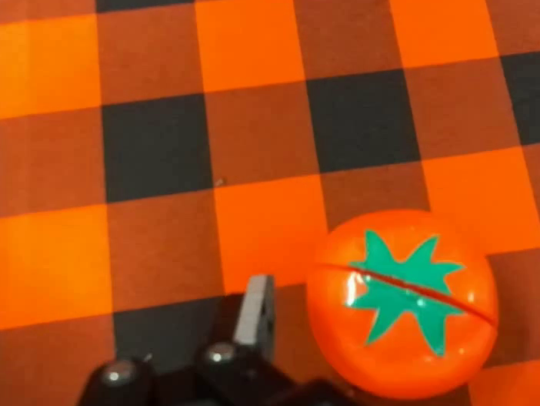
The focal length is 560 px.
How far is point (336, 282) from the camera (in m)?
0.17
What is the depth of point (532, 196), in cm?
21.7
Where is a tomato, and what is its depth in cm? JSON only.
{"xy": [400, 280], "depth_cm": 16.6}
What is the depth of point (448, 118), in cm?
22.4
